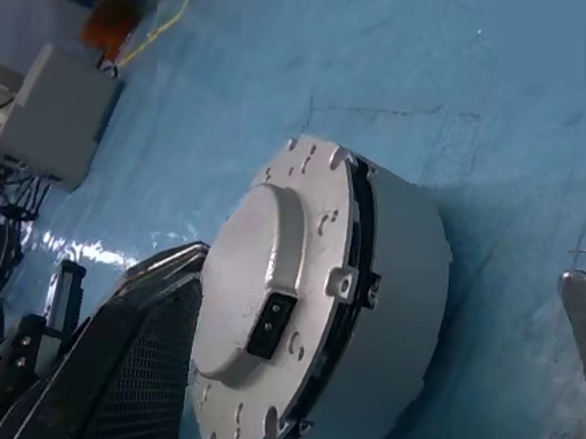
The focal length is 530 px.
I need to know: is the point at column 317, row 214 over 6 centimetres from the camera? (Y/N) Y.
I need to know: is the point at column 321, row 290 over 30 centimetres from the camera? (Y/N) N.
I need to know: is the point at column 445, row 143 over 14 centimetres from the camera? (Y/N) Y.
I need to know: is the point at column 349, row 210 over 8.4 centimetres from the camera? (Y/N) Y.
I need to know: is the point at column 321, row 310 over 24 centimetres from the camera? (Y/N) N.
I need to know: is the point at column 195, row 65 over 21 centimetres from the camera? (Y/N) Y.
